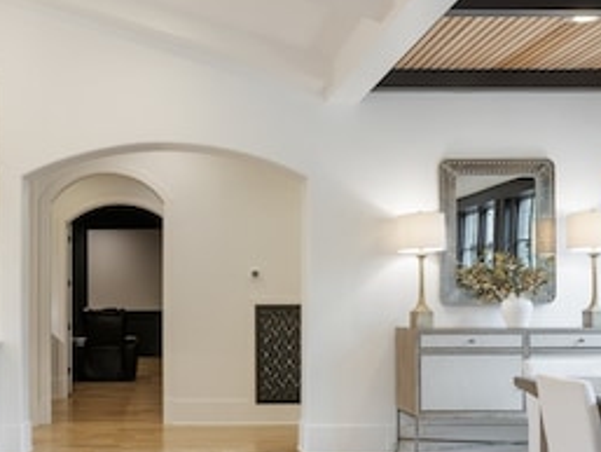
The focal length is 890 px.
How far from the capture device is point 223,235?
311 inches

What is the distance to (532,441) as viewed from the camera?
5224mm

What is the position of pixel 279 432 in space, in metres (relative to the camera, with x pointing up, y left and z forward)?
(-1.73, 0.18, 7.45)

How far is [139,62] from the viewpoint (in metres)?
6.27

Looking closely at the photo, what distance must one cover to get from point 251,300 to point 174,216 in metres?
1.01

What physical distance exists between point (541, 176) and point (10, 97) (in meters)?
3.81

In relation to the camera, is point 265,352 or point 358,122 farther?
point 265,352

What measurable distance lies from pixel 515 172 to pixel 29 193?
3.51m

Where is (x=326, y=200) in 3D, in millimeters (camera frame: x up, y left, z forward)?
(174, -168, 6479)

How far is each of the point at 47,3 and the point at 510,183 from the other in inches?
138

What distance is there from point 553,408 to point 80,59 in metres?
3.87

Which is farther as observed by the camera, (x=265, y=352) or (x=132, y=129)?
(x=265, y=352)

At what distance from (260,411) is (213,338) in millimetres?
766

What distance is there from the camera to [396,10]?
4.37 metres

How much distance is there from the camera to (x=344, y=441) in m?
6.38

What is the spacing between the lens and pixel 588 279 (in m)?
6.77

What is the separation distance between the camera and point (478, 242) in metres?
6.68

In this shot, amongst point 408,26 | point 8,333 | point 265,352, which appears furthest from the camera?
point 265,352

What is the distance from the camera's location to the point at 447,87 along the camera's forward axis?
6.44 meters

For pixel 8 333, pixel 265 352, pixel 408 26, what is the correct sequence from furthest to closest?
pixel 265 352 → pixel 8 333 → pixel 408 26

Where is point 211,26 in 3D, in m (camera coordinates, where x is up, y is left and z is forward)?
(1.28, 0.59, 5.88)

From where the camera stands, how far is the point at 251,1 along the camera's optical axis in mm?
5384
